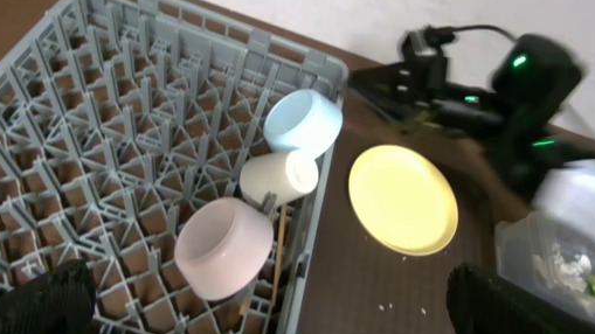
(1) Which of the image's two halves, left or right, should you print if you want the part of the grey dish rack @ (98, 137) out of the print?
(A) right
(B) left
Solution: A
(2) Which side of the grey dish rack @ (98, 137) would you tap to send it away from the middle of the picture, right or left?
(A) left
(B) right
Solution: B
